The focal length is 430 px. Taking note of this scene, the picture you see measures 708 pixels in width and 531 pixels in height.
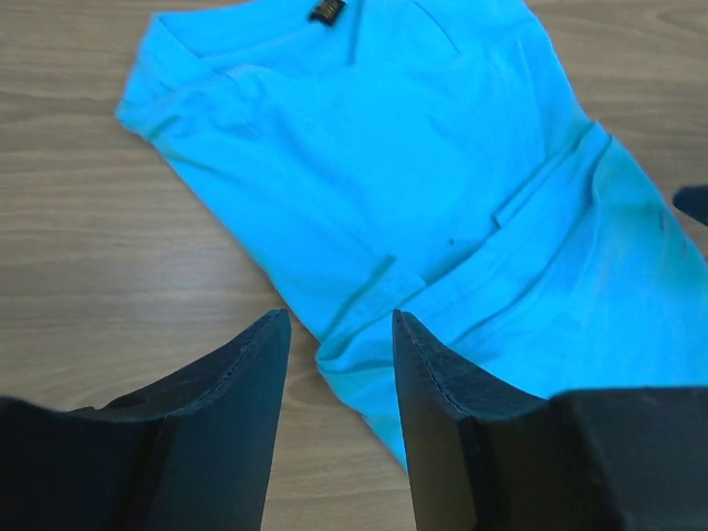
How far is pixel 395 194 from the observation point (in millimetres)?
249

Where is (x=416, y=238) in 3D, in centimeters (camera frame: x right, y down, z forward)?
(3.4, -1.9, 25.1)

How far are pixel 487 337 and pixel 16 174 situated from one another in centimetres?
27.6

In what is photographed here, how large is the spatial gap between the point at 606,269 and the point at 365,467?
19.6cm

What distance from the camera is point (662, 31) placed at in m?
0.30

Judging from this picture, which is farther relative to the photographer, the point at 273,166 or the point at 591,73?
the point at 591,73

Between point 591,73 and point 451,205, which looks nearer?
point 451,205

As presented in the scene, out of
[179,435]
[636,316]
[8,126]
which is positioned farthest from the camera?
[636,316]

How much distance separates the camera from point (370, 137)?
9.77 inches

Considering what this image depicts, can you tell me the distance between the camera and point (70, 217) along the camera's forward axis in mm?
230

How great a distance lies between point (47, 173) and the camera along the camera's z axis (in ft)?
0.75

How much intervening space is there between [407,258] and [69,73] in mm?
209

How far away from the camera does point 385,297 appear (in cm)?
24.8

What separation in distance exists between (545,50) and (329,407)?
0.830 feet

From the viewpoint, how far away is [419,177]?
25.3 centimetres

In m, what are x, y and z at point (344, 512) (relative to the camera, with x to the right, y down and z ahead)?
(-0.007, 0.143, 0.255)

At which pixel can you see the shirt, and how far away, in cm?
(387,166), 24.9 cm

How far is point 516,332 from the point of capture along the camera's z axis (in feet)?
0.87
